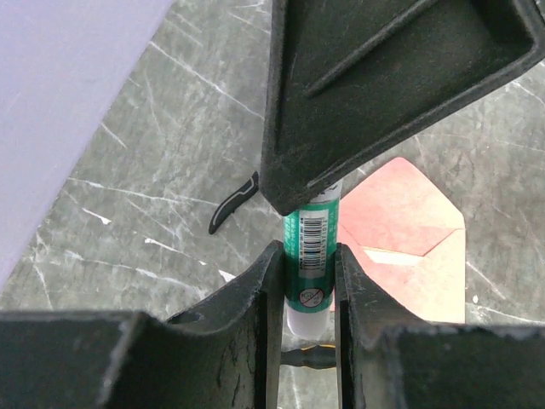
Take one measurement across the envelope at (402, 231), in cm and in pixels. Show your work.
Actual size ≈ 17.8 cm
Endpoints: (357, 186), (464, 293)
Size in pixels = √((464 − 357)² + (293 − 186)²) = 151 px
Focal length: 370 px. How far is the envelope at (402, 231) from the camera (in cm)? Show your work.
Depth = focal length × actual size ÷ size in pixels = 370 × 17.8 ÷ 151 = 43.6 cm
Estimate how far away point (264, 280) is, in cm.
10.1
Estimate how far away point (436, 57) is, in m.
0.08
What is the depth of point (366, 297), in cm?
8.9
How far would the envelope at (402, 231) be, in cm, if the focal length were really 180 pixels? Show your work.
Depth = focal length × actual size ÷ size in pixels = 180 × 17.8 ÷ 151 = 21.2 cm
